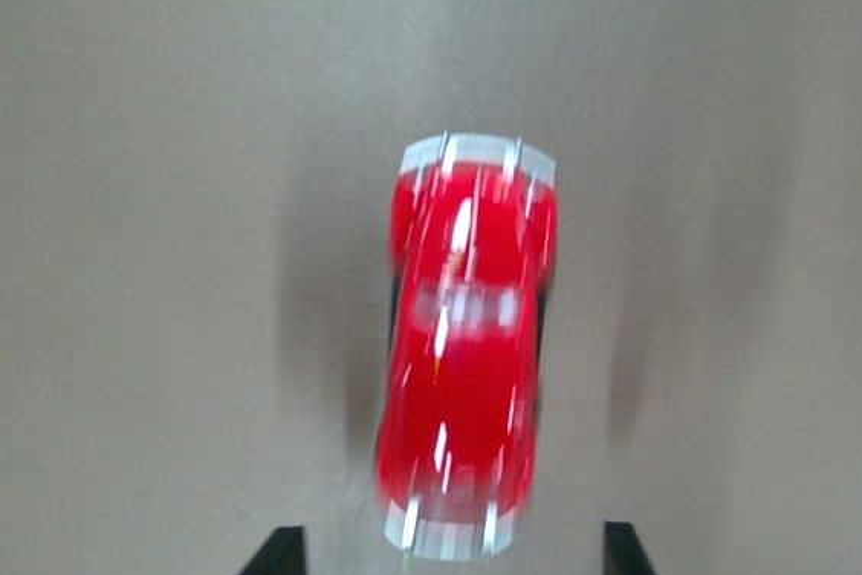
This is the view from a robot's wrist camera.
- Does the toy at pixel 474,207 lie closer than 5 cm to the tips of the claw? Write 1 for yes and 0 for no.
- 0
